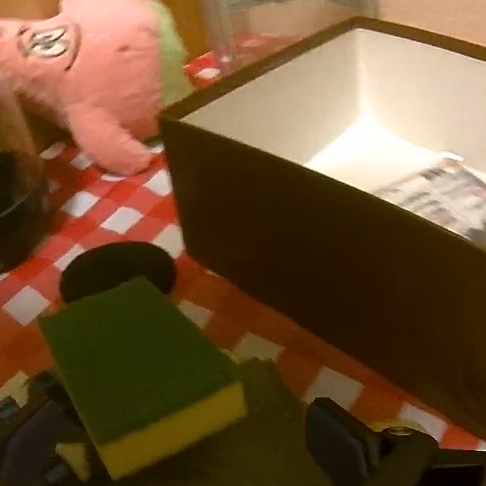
Operator: Sorting by position in the frame with the lowest in the image listed first, which of the pink plush toy or the sponge comes first? Return JSON.
Robot: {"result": "the sponge"}
Operator: Which direction, right or left, would you tug the pink plush toy to get it farther from the middle of the image? Return JSON.
Robot: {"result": "left"}
